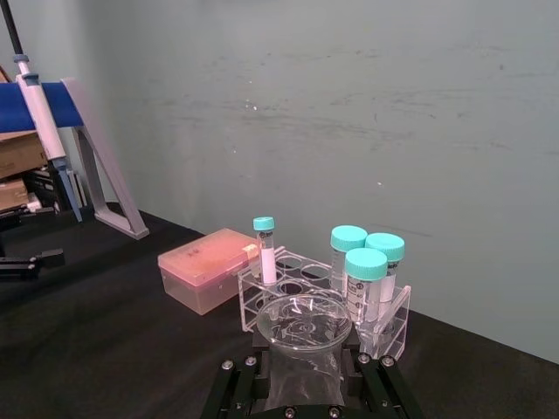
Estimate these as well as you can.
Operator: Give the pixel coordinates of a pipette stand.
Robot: x=83, y=157
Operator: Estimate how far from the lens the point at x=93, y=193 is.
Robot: Approximately 678mm
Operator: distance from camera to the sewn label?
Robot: No sewn label in view
